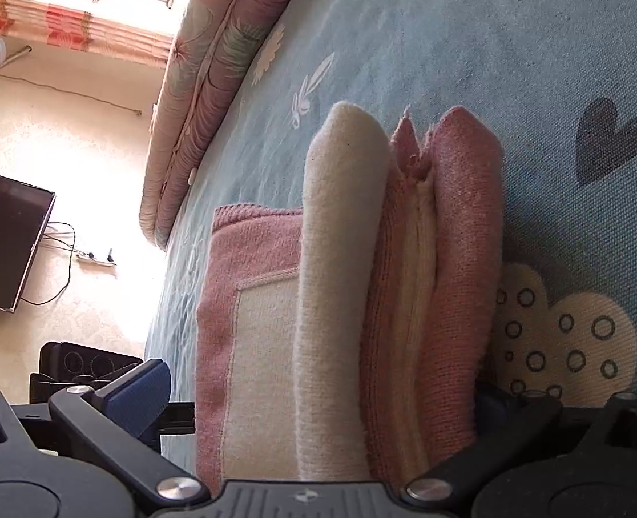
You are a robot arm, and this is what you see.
> Am I right that pixel (271, 170) is closer to the camera than the flowered quilt at (230, 24), or not?
yep
> How much distance separates the camera from pixel (449, 136)?
0.13 meters
> Range to pixel (613, 132)?
0.13 meters
